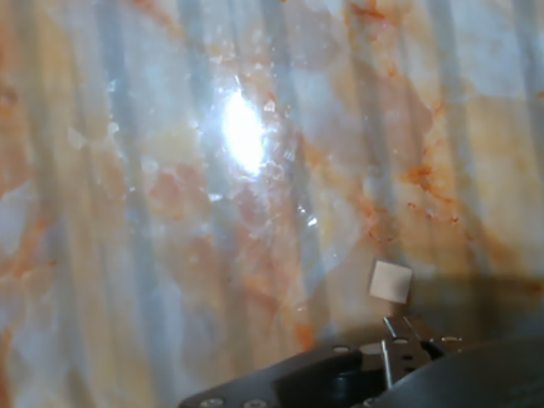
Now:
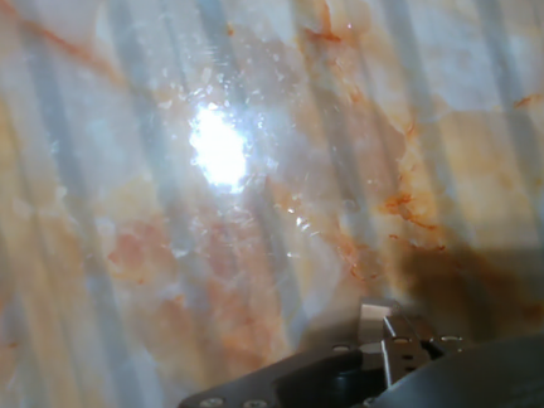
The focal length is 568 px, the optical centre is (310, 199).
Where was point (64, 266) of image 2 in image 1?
[108, 196]
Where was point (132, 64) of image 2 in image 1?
[191, 19]
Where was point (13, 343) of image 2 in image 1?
[53, 260]
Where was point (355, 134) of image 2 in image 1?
[387, 105]
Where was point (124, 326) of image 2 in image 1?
[155, 257]
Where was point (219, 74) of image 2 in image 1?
[268, 37]
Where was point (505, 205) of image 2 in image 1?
[518, 187]
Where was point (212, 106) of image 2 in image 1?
[258, 65]
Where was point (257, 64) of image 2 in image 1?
[304, 32]
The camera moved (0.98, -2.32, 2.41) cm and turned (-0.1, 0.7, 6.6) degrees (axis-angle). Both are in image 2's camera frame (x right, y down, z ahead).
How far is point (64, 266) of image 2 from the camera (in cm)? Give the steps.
Same point in image 1: (108, 196)
Lens distortion: small
Without the rotation = (108, 196) rotated by (0.1, -0.7, -6.6) degrees = (101, 219)
Parallax in y = 219 − 266 = -47 px
Pixels from centre = 219 − 199 = 20 px
Depth = (focal length × move down − pixels from centre × move ahead) / parallax = (568 × (-2.32) − 20 × 2.41) / (-47) = (-1317.76 − 48.2) / (-47) = -1365.96 / (-47) = 29.1 cm
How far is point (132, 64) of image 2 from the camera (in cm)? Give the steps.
Same point in image 1: (191, 19)
Lens distortion: small
Without the rotation = (191, 19) rotated by (0.1, -0.7, -6.6) degrees = (164, 33)
Parallax in x = 164 − 132 = 32 px
Pixels from centre = 164 − 310 = -146 px
Depth = (focal length × move right − pixels from centre × move ahead) / parallax = (568 × 0.98 − (-146) × 2.41) / 32 = (556.64 − (-351.86)) / 32 = 908.5 / 32 = 28.4 cm
